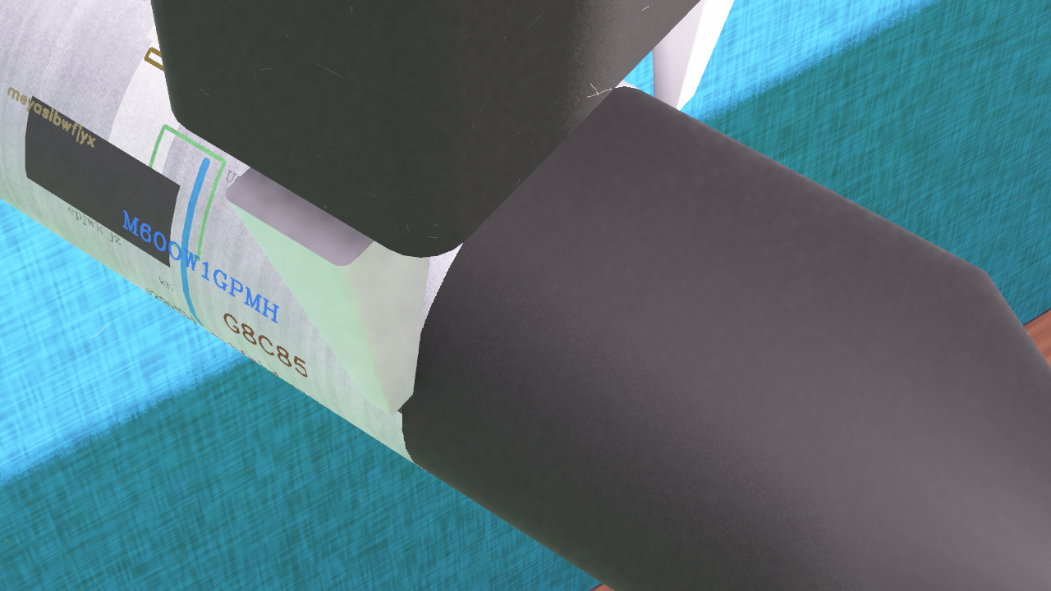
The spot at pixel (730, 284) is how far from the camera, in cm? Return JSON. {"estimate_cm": 33.3}
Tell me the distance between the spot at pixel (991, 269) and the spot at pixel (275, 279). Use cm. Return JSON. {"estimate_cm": 111.9}
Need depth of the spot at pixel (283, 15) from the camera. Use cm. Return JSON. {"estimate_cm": 25.1}
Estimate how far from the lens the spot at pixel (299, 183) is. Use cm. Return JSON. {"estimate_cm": 27.8}
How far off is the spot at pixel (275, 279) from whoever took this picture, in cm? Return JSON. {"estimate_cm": 36.5}
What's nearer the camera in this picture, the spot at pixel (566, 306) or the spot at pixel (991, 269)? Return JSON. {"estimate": "spot at pixel (566, 306)"}
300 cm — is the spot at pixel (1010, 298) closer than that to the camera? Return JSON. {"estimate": true}
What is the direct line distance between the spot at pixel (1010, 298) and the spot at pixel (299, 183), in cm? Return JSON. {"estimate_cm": 125.6}
